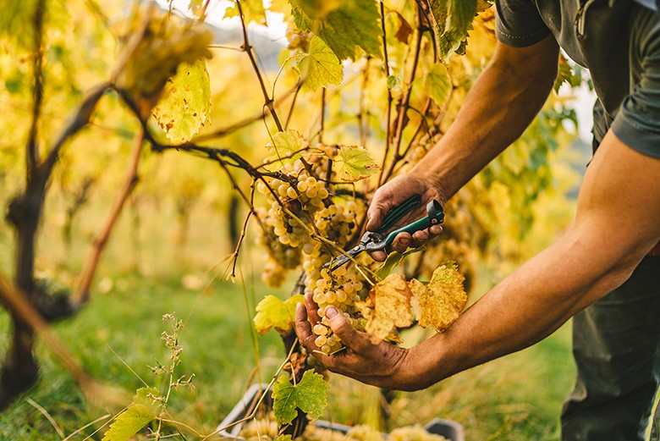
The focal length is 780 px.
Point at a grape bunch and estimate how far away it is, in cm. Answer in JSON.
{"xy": [305, 235], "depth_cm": 108.2}
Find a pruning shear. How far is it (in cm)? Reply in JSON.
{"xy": [387, 223], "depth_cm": 109.4}
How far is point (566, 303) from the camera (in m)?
0.91
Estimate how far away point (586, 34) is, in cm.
95.9
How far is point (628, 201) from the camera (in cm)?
85.1
